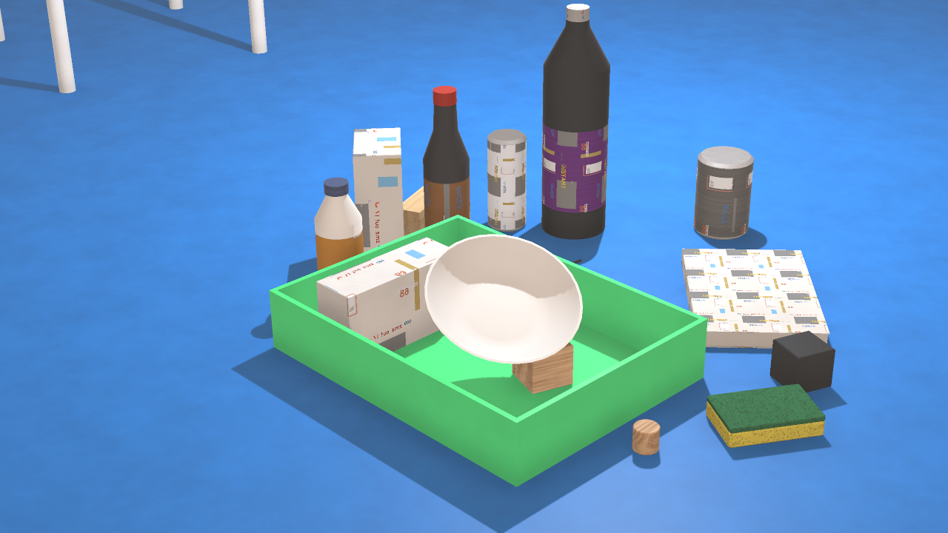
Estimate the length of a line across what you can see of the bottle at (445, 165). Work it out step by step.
True span ≈ 17.2 cm
Opposite edges: (444, 86), (447, 218)
Span in pixels = √((447 − 444)² + (218 − 86)²) = 132 px
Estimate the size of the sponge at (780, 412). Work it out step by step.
True span ≈ 11.3 cm
Opposite edges: (711, 422), (819, 408)
Span in pixels = √((819 − 711)² + (422 − 408)²) = 109 px
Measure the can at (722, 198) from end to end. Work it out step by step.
True span ≈ 12.6 cm
Opposite edges: (719, 239), (726, 146)
Span in pixels = √((726 − 719)² + (239 − 146)²) = 93 px
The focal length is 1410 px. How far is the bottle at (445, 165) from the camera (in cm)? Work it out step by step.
Distance = focal length × true span ÷ span in pixels = 1410 × 17.2 ÷ 132 = 183.7 cm
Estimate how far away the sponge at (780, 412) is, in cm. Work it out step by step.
Distance = focal length × true span ÷ span in pixels = 1410 × 11.3 ÷ 109 = 146.2 cm
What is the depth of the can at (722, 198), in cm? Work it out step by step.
Distance = focal length × true span ÷ span in pixels = 1410 × 12.6 ÷ 93 = 191.0 cm
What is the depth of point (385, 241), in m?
1.80
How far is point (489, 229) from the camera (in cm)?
176.8
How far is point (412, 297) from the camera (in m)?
1.63
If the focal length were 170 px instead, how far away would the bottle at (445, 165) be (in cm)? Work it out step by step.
Distance = focal length × true span ÷ span in pixels = 170 × 17.2 ÷ 132 = 22.2 cm
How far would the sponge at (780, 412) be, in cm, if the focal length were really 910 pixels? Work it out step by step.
Distance = focal length × true span ÷ span in pixels = 910 × 11.3 ÷ 109 = 94.3 cm
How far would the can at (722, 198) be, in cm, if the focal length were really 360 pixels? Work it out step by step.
Distance = focal length × true span ÷ span in pixels = 360 × 12.6 ÷ 93 = 48.8 cm
